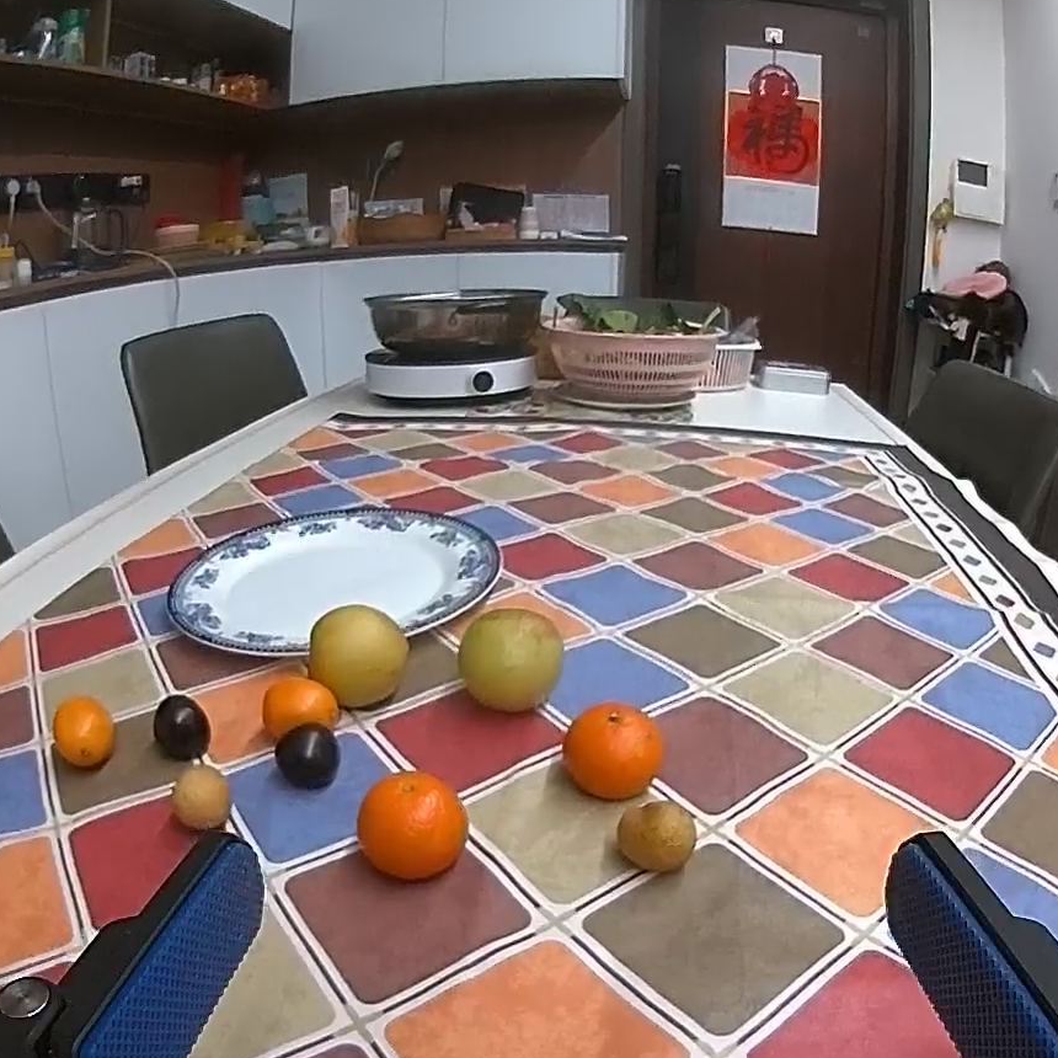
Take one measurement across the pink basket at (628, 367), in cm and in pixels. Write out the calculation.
Real span ≈ 20.1 cm
Opposite edges: (556, 362), (710, 369)
Span in the image = √((710 − 556)² + (369 − 362)²) = 154 px
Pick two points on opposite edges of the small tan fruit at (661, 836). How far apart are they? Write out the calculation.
Real span ≈ 2.8 cm
Opposite edges: (618, 828), (694, 843)
Span in the image = √((694 − 618)² + (843 − 828)²) = 77 px
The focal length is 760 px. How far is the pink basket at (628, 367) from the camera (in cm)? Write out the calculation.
Distance = focal length × real span / span in the image = 760 × 20.1 / 154 = 99.2 cm
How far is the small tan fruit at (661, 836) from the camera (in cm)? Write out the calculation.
Distance = focal length × real span / span in the image = 760 × 2.8 / 77 = 27.6 cm
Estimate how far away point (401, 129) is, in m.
2.048
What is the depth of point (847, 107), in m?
2.040
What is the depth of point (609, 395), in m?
0.957
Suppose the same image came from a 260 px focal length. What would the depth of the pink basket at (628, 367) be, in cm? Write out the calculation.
Distance = focal length × real span / span in the image = 260 × 20.1 / 154 = 33.9 cm
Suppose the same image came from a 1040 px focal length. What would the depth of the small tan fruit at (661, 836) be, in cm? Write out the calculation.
Distance = focal length × real span / span in the image = 1040 × 2.8 / 77 = 37.8 cm
